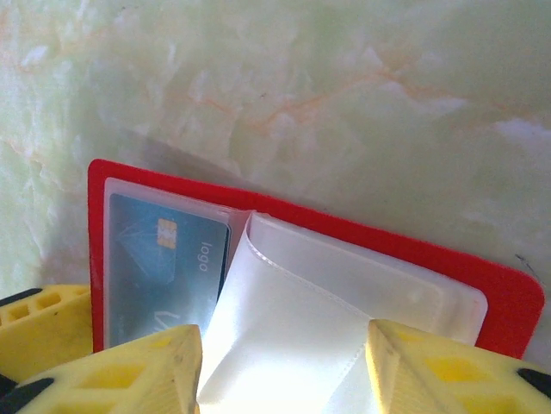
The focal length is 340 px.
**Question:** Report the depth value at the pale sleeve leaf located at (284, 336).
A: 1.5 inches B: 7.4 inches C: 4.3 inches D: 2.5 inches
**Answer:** C: 4.3 inches

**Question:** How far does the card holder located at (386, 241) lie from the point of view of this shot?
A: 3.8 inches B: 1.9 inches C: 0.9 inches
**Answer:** A: 3.8 inches

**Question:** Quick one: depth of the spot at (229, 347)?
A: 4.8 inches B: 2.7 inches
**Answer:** A: 4.8 inches

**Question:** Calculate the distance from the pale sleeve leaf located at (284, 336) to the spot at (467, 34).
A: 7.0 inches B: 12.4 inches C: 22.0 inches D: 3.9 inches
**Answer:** D: 3.9 inches

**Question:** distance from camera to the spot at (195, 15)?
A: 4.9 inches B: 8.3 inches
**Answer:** A: 4.9 inches

